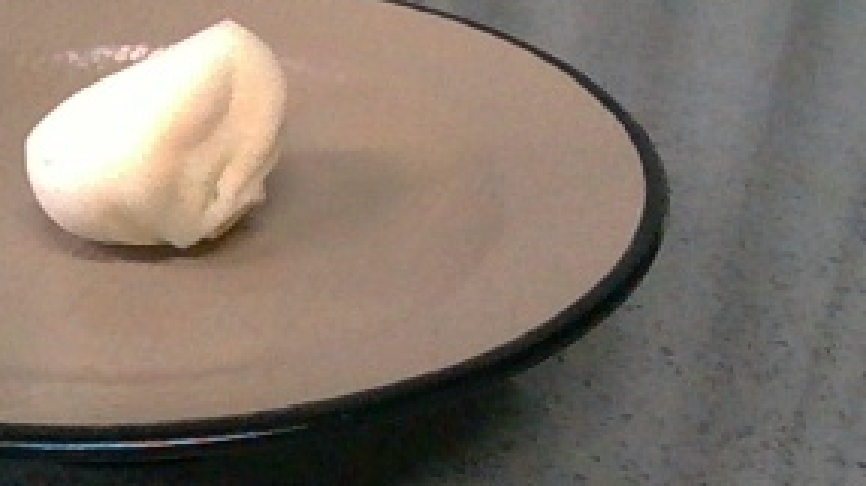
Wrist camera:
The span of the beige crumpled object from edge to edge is 4.2 cm.
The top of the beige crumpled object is 6.0 cm above the tabletop.
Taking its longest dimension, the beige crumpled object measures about 6.0 cm.
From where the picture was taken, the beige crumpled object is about 26.0 cm away.
